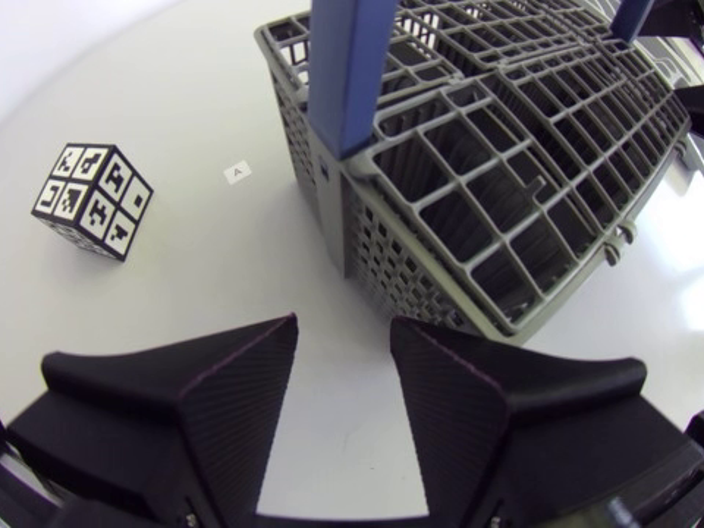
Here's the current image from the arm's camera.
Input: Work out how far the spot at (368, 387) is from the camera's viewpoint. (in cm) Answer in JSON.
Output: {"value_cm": 17.9}
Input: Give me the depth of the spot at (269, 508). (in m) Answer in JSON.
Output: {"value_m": 0.153}
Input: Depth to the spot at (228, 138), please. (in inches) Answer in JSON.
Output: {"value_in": 9.2}
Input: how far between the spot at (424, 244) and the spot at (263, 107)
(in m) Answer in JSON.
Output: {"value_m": 0.217}
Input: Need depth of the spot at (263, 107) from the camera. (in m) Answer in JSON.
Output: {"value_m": 0.245}
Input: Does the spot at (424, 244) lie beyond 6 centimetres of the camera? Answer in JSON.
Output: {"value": true}
